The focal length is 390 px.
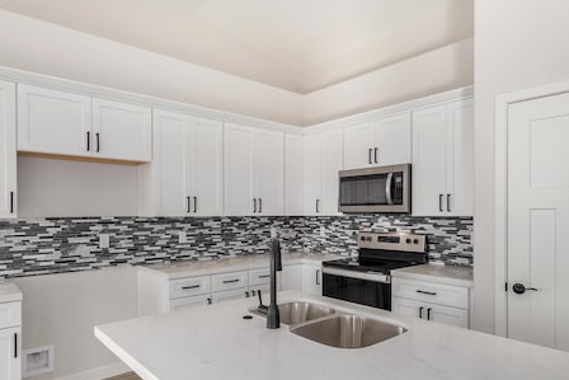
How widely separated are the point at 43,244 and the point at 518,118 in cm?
357

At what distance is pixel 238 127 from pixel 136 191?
1.18 metres

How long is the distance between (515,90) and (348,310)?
5.90 ft

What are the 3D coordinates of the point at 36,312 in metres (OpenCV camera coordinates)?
(-1.97, 0.97, 3.06)

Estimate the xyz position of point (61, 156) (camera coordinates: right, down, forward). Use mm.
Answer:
(-1741, -252, 3084)

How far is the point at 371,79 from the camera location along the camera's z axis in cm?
439

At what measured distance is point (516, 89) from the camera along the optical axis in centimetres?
255

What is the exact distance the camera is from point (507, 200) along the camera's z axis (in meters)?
2.58

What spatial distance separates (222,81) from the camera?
439cm

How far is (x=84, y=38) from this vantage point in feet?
11.2

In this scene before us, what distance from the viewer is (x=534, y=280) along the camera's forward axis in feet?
7.97

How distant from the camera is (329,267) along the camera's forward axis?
148 inches

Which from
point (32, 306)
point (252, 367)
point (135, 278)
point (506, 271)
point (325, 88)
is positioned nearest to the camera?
point (252, 367)

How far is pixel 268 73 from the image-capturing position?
16.1 ft

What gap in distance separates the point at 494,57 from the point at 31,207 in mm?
3545

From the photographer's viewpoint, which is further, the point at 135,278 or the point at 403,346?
the point at 135,278

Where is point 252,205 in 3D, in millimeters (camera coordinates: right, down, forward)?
(-339, 167, 4120)

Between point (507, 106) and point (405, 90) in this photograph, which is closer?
point (507, 106)

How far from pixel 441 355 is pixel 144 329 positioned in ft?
3.91

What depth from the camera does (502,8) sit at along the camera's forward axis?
2.64 metres

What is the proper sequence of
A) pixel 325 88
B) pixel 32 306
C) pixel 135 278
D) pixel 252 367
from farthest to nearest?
pixel 325 88
pixel 135 278
pixel 32 306
pixel 252 367

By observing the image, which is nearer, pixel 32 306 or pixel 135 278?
pixel 32 306

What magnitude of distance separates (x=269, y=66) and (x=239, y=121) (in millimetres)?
1193
